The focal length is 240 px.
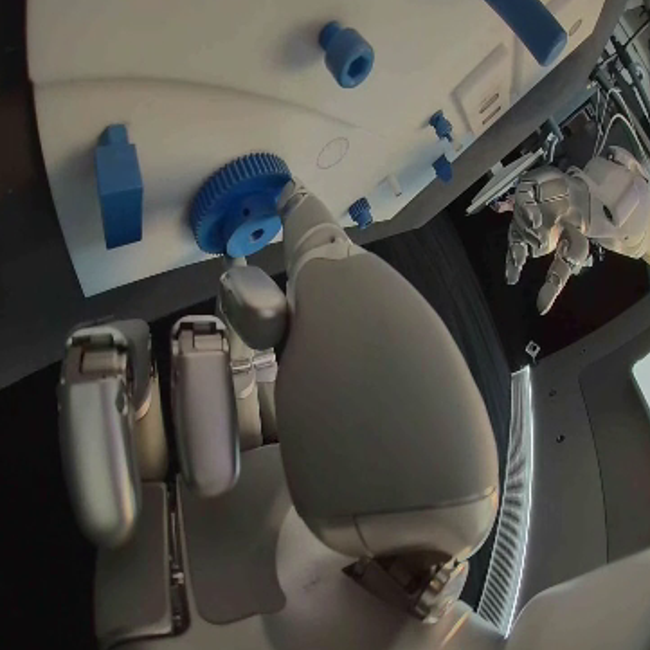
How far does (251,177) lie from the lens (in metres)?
0.095

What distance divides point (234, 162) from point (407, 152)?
6.45 inches

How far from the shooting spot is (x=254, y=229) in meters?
0.114

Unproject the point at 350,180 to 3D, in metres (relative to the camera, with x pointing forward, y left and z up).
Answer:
(0.180, -0.022, 0.091)

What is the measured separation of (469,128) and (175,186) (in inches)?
11.28

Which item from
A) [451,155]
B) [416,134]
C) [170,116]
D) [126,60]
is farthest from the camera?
[451,155]

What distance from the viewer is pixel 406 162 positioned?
208mm

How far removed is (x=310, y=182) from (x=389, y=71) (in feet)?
0.250

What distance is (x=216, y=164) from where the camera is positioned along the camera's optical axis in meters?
0.089

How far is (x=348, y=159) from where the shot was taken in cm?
15.1

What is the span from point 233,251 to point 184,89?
0.236 feet

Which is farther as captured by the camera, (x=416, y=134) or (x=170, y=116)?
(x=416, y=134)

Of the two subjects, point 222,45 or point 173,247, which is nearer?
point 222,45

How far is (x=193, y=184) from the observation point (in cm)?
9.0

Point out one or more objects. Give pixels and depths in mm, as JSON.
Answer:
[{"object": "gear", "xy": [240, 202], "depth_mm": 103}, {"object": "blue block", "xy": [117, 184], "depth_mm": 43}]

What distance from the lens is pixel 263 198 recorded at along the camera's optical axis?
0.354 feet

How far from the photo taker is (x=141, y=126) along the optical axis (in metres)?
0.052

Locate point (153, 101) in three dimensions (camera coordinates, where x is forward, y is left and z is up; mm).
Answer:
(48, 50, 53)
